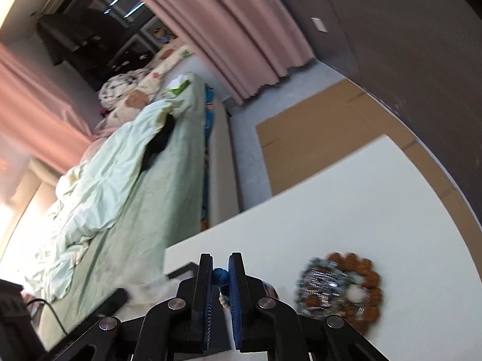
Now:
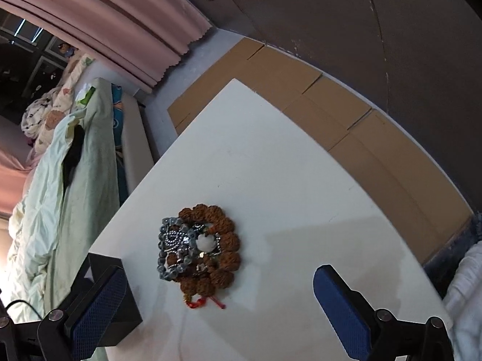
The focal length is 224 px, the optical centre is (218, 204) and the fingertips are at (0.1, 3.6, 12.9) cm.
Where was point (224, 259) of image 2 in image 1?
[370, 312]
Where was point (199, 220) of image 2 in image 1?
[350, 270]
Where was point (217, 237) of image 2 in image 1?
[368, 291]
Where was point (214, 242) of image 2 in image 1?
[363, 294]
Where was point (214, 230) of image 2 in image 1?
[366, 283]
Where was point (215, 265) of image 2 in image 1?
[355, 316]
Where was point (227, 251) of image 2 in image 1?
[373, 305]
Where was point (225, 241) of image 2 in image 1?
[374, 296]
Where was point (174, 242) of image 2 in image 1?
[320, 284]
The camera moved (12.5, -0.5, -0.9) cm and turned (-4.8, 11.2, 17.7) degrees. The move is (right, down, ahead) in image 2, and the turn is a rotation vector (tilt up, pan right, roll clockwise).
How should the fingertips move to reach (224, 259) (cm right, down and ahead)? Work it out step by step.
In image 1: (370, 312)
Lens distortion: too large to triangulate
Depth ≈ 19.6 cm
Right of the camera = (x - centre x) · depth / focal length = (224 - 218) · 19.6 / 224 = 0.5 cm
Down from the camera = (y - centre y) · depth / focal length = (259 - 204) · 19.6 / 224 = 4.8 cm
Offset = (right, down, depth) - fingertips = (0.5, 4.8, 19.6) - (0.1, 3.6, 12.9) = (0.4, 1.2, 6.7) cm
Between the fingers? no
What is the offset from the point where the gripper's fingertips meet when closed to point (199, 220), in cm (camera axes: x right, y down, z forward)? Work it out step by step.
In image 1: (350, 270)
Lens distortion: too large to triangulate
Depth ≈ 22.5 cm
Right of the camera = (x - centre x) · depth / focal length = (199 - 218) · 22.5 / 224 = -1.9 cm
Down from the camera = (y - centre y) · depth / focal length = (220 - 204) · 22.5 / 224 = 1.6 cm
Offset = (right, down, depth) - fingertips = (-1.9, 1.6, 22.5) - (0.1, 3.6, 12.9) = (-2.0, -2.0, 9.6) cm
Between the fingers? no
